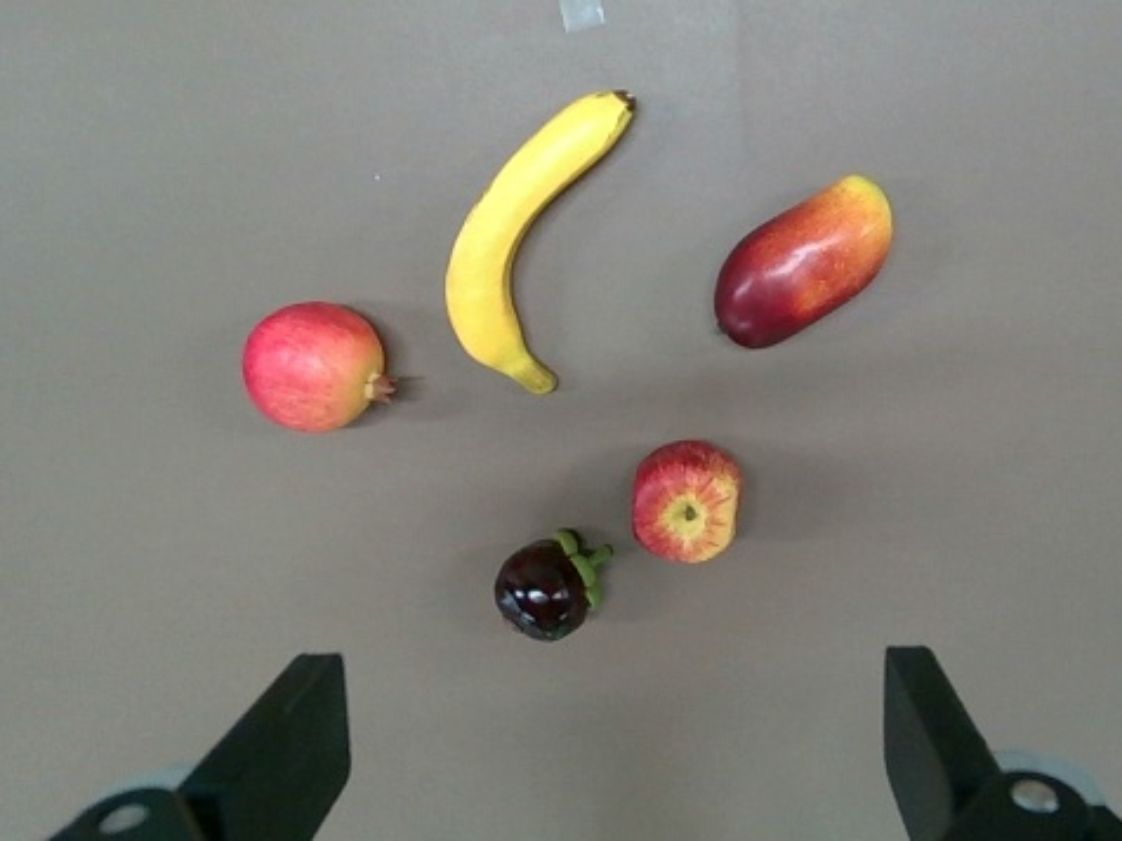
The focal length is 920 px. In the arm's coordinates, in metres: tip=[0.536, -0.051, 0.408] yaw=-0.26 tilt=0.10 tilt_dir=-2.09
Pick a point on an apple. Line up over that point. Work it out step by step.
Apple: at (684, 502)
Spot straight below the gripper: (679, 304)
Error right in the picture ≈ 0.003 m
Error up in the picture ≈ -0.106 m
Picture right, in the arm's axes = (cos(yaw), sin(yaw)) = (cos(-0.26), sin(-0.26)) = (0.966, -0.257)
Picture up, in the arm's axes = (-sin(yaw), cos(yaw)) = (0.257, 0.966)
Move = error right * picture right + error up * picture up = 0.003 * (0.966, -0.257) + (-0.106) * (0.257, 0.966) = (-0.024, -0.103) m
New position = tip + move = (0.536, -0.051) + (-0.024, -0.103) = (0.512, -0.154) m
Distance to move = sqrt((-0.024)^2 + (-0.103)^2) = 0.106 m
Lined up before the move (within 0.02 m)? 0.106 >= 0.02, so no
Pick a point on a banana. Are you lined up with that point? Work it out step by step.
Banana: at (590, 126)
Spot straight below the gripper: (679, 304)
Error right in the picture ≈ -0.048 m
Error up in the picture ≈ 0.109 m
Picture right, in the arm's axes = (cos(yaw), sin(yaw)) = (cos(-0.26), sin(-0.26)) = (0.966, -0.257)
Picture up, in the arm's axes = (-sin(yaw), cos(yaw)) = (0.257, 0.966)
Move = error right * picture right + error up * picture up = -0.048 * (0.966, -0.257) + 0.109 * (0.257, 0.966) = (-0.018, 0.118) m
New position = tip + move = (0.536, -0.051) + (-0.018, 0.118) = (0.518, 0.067) m
Distance to move = sqrt((-0.018)^2 + 0.118^2) = 0.119 m
Lined up (within 0.02 m)? 0.119 >= 0.02, so no
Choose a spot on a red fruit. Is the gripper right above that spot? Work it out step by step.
Red fruit: at (312, 361)
Spot straight below the gripper: (679, 304)
Error right in the picture ≈ -0.207 m
Error up in the picture ≈ -0.020 m
Picture right, in the arm's axes = (cos(yaw), sin(yaw)) = (cos(-0.26), sin(-0.26)) = (0.966, -0.257)
Picture up, in the arm's axes = (-sin(yaw), cos(yaw)) = (0.257, 0.966)
Move = error right * picture right + error up * picture up = -0.207 * (0.966, -0.257) + (-0.020) * (0.257, 0.966) = (-0.205, 0.034) m
New position = tip + move = (0.536, -0.051) + (-0.205, 0.034) = (0.331, -0.017) m
Distance to move = sqrt((-0.205)^2 + 0.034^2) = 0.208 m
Lined up (within 0.02 m)? 0.208 >= 0.02, so no
